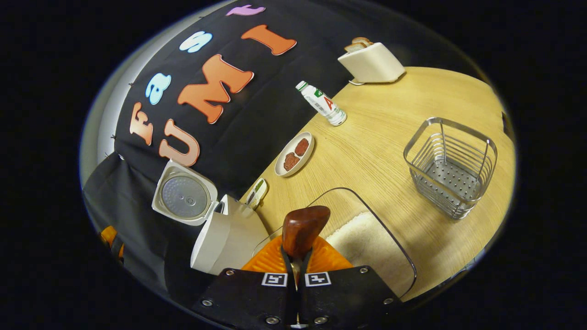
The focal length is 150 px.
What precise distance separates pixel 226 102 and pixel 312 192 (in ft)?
2.090

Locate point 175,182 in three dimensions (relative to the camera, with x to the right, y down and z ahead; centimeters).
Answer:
(-40.2, 5.3, 37.2)

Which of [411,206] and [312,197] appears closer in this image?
[411,206]

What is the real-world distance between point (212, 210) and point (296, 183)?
33.0 cm

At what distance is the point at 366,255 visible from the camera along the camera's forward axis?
0.157 meters

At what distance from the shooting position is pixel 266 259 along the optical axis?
0.282 feet

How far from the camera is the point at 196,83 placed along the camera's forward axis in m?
0.504

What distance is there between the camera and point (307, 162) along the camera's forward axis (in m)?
0.474

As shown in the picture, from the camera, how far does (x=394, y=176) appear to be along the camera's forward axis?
208 mm

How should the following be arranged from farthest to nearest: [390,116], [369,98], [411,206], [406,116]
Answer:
[369,98]
[390,116]
[406,116]
[411,206]

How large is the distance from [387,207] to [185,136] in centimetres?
95.1

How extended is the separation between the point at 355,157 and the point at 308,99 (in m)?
0.237

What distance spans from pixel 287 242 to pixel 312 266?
1.06 inches

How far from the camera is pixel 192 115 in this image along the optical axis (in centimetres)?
60.1

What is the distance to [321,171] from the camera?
1.282 feet

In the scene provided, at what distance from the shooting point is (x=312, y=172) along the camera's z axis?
0.418 metres

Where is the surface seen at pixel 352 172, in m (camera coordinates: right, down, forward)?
(0.123, 0.009, 0.297)

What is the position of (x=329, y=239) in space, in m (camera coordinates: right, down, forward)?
(0.062, 0.144, 0.232)

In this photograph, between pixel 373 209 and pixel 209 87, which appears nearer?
pixel 373 209

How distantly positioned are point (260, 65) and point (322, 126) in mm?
465

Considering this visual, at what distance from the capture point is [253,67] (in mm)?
525

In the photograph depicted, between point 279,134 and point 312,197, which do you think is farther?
point 279,134

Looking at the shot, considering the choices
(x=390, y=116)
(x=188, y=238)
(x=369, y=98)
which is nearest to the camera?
(x=390, y=116)
